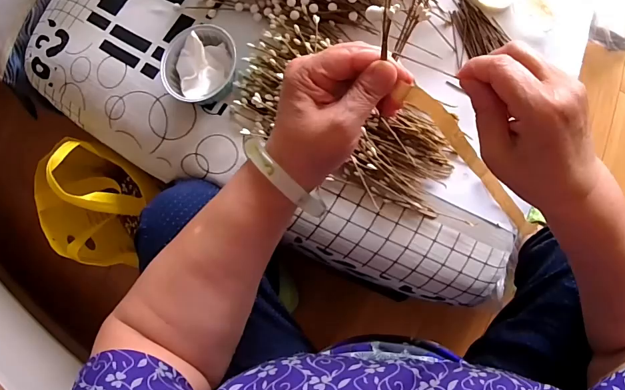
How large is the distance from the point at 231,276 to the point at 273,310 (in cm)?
11.6

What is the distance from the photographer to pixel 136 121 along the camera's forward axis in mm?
426

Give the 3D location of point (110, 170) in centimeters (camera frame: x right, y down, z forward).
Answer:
(-39.8, -2.8, 73.3)

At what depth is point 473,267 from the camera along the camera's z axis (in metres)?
0.395

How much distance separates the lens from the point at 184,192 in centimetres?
36.9

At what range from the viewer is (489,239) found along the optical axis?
0.394 m

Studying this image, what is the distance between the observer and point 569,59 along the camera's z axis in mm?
402

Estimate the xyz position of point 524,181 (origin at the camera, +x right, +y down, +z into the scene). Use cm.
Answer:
(13.3, -0.5, 23.5)

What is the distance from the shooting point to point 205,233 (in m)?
0.291

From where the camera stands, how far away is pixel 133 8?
436mm

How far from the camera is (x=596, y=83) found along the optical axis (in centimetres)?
77.7

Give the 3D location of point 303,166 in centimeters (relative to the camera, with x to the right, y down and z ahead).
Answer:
(-0.6, -1.9, 27.5)

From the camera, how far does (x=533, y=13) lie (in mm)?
401

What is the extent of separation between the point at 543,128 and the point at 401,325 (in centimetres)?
66.2

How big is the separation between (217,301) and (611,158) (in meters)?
0.906

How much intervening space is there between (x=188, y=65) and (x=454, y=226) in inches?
12.59
